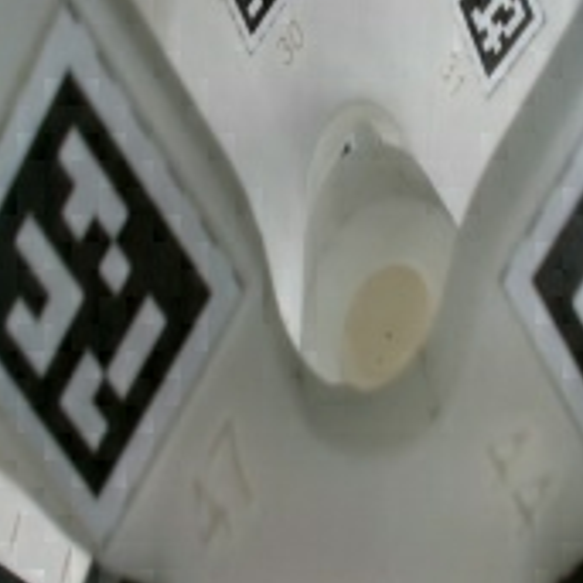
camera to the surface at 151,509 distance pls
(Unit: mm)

Around 66 mm.

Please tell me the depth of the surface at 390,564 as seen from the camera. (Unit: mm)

Around 70 mm.

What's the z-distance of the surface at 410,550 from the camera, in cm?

The depth is 6.9 cm.

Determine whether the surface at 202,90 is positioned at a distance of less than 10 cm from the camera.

Nope

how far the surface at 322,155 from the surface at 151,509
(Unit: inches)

About 5.6 in apart.

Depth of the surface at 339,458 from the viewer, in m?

That's 0.067 m.

